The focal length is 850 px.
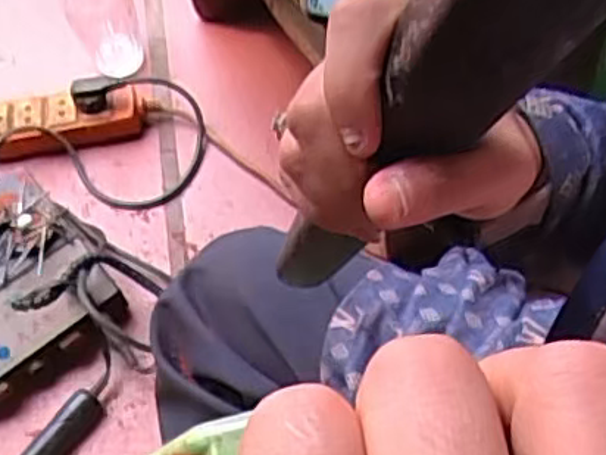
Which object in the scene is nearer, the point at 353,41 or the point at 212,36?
the point at 353,41

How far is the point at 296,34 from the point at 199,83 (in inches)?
4.99

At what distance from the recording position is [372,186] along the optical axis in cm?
24.6

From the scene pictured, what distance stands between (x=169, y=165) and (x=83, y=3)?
191 mm

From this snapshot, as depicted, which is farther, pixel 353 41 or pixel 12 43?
pixel 12 43

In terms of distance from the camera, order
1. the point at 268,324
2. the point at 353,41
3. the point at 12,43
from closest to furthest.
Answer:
the point at 353,41, the point at 268,324, the point at 12,43

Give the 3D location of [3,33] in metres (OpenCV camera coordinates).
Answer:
(-0.336, -0.217, 0.968)

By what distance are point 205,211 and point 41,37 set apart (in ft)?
0.928

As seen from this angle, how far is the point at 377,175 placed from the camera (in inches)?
9.71

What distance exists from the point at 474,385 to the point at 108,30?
2.859 ft

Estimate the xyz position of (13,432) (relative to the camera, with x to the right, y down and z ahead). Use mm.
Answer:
(-270, 191, 790)

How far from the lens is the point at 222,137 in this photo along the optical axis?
0.938m

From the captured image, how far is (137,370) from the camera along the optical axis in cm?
79.2

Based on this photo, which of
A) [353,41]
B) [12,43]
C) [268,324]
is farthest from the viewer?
[12,43]

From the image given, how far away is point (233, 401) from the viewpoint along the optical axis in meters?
0.579

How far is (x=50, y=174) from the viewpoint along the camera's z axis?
0.908 meters

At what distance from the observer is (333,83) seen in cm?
24.3

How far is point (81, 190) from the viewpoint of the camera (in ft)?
2.978

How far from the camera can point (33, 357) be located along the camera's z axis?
2.573 feet

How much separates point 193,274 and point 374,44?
1.258 feet

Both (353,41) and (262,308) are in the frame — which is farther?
(262,308)

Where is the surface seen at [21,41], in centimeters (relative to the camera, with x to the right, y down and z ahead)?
(-31.8, -20.9, 97.4)

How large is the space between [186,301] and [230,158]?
0.362 m
